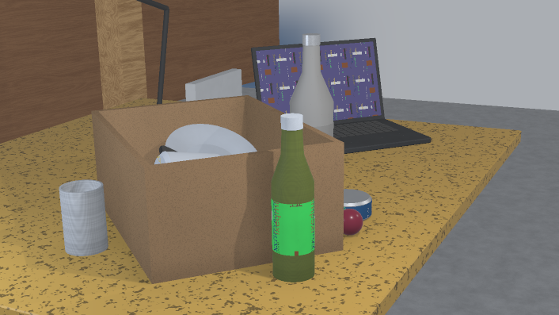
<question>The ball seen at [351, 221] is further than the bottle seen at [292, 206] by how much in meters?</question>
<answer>0.18 meters</answer>
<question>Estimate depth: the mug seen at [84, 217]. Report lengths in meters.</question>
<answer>1.21 meters</answer>
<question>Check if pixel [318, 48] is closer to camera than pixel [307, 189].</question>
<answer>Nope</answer>
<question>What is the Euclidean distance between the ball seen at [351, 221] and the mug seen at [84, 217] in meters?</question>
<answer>0.41 meters</answer>
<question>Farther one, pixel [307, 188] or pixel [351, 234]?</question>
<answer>Pixel [351, 234]</answer>
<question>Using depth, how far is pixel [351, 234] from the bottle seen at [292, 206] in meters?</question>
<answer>0.22 meters</answer>
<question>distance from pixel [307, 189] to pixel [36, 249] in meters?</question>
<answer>0.46 meters</answer>
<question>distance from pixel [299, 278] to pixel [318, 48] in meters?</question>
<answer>0.43 meters</answer>
